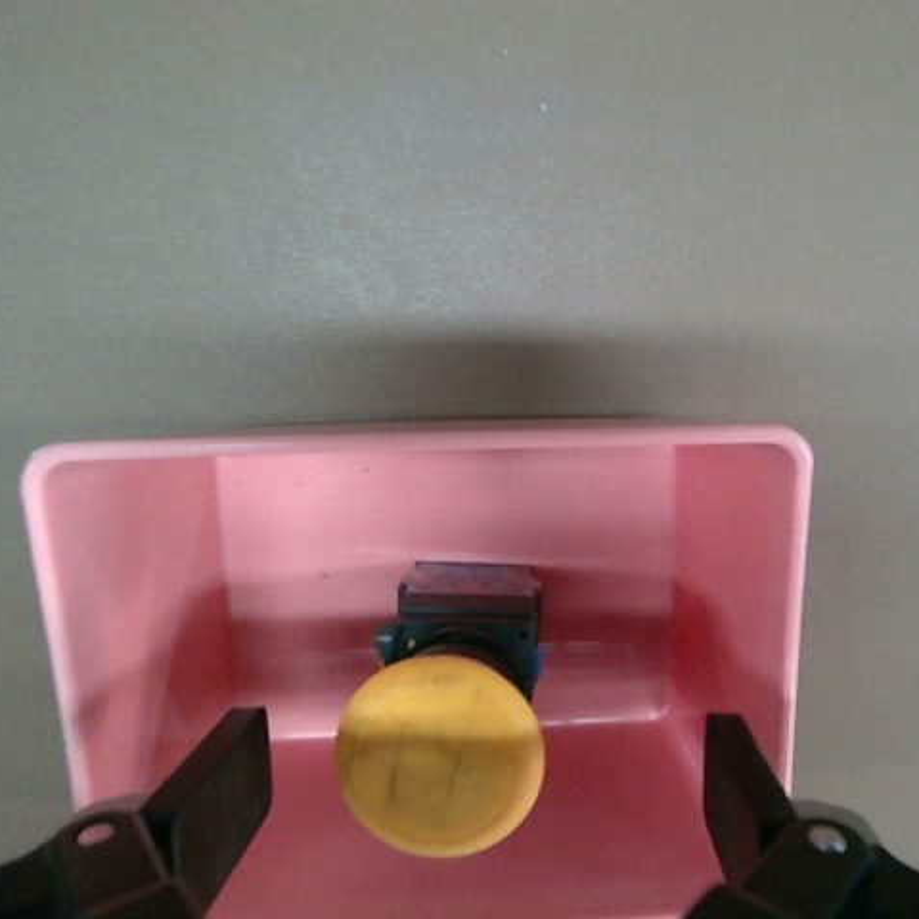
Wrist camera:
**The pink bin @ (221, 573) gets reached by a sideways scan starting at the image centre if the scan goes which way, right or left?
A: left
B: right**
A

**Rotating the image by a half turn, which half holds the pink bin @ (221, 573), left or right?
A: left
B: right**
B

